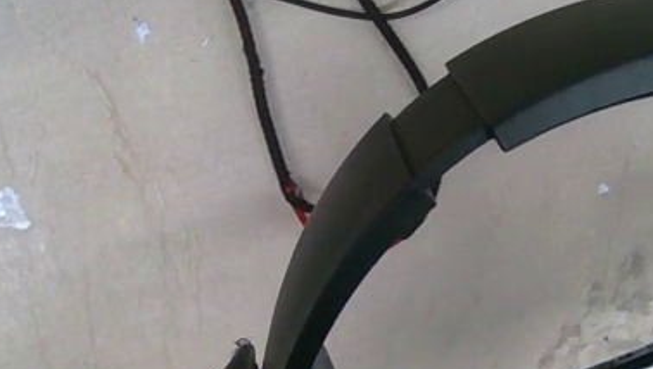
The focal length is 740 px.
**Question:** Is point [444, 130] located more distant from the camera compared to point [130, 219]?
**Answer:** nope

**Question:** What's the z-distance of point [532, 156] from the camera? No need to be exact.
**Answer:** approx. 32 cm

**Question:** From this vantage point, how far off is point [230, 349]? No need to be exact.
**Answer:** approx. 32 cm

**Question:** What's the camera's distance to point [23, 295]? No need to be exact.
**Answer:** approx. 29 cm

